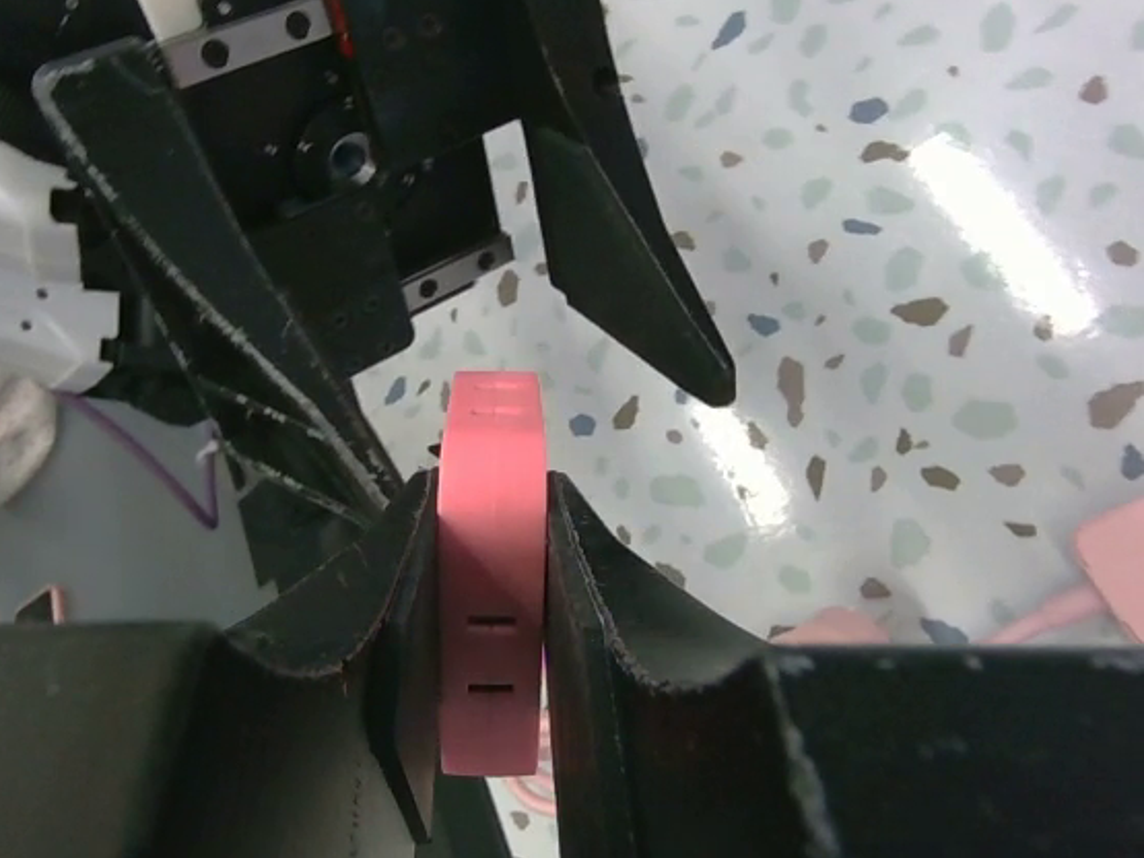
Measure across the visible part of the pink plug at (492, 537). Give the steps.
True span ≈ 7.0 cm
Edge pixels: (492, 372), (492, 776)
Span in the image = 776 - 372 = 404 px
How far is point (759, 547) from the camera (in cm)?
35.3
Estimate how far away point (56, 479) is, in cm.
75.4
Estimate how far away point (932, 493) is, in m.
0.316
